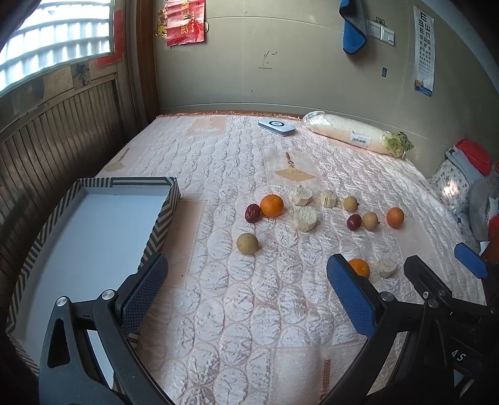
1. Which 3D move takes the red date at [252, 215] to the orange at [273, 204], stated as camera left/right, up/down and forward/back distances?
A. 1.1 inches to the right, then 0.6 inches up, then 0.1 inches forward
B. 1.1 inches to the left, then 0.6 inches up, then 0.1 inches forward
A
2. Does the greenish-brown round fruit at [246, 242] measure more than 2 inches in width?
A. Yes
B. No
B
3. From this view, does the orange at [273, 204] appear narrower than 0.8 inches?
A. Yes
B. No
B
